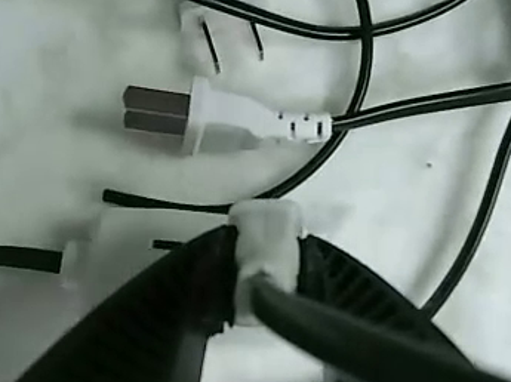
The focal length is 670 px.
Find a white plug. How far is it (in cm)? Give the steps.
Pixel: (264, 234)
Edge pixels: (237, 263), (299, 260)
Size in pixels = sqrt((299 - 237)^2 + (263 - 260)^2) = 62 px
Real size: about 1.2 cm
Distance from the camera = focal length * real size / size in pixels = 670 * 1.2 / 62 = 13.0 cm
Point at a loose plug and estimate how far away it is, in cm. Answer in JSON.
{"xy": [211, 119], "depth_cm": 16.6}
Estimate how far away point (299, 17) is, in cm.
19.6
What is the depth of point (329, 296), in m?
0.116
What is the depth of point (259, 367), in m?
0.170
